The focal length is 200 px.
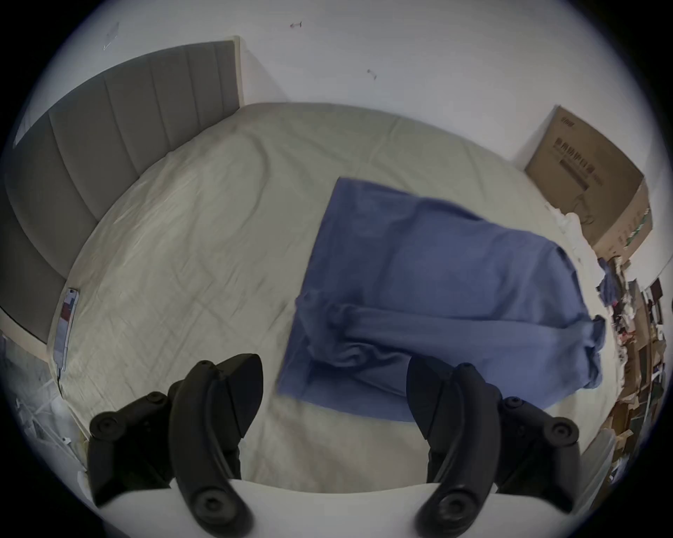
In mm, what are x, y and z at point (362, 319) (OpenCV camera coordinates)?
(24, 45, 176)

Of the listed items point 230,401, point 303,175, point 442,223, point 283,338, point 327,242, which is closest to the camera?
point 230,401

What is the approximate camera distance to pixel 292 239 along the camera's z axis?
0.23m

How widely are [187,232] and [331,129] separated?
1.381ft

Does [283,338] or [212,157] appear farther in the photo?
[212,157]

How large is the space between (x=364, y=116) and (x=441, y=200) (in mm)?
508

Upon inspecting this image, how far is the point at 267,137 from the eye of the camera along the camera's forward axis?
38.4 centimetres

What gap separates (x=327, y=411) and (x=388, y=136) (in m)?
0.58

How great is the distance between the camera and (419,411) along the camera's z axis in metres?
0.08

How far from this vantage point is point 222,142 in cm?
37.5

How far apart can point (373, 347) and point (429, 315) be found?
0.07 m

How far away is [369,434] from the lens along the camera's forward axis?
0.418ft

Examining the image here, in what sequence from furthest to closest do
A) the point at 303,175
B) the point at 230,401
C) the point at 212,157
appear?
the point at 212,157 → the point at 303,175 → the point at 230,401

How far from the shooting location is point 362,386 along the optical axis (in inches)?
5.86

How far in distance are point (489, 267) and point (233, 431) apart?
1.028 feet

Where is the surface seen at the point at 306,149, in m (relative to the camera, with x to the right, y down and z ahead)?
(-0.060, -0.245, 0.353)

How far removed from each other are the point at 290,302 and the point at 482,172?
0.61 metres

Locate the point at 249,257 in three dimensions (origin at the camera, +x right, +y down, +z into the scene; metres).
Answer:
(-0.097, -0.013, 0.209)

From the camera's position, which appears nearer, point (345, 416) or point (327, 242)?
point (345, 416)

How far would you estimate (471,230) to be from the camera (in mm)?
251

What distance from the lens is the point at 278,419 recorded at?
0.422 feet

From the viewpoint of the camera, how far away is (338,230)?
23.6cm

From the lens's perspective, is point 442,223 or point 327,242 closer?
point 327,242
